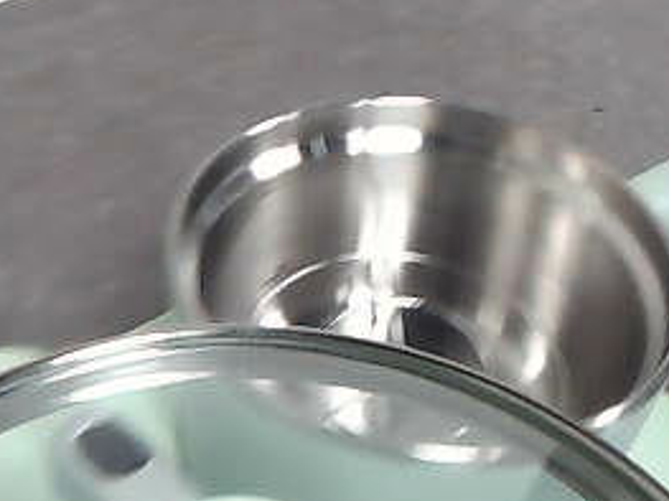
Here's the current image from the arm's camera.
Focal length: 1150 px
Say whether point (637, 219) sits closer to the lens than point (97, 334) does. Yes.
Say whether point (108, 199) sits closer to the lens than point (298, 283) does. No.
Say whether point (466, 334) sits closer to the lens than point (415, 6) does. Yes.
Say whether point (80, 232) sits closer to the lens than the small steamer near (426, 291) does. No.
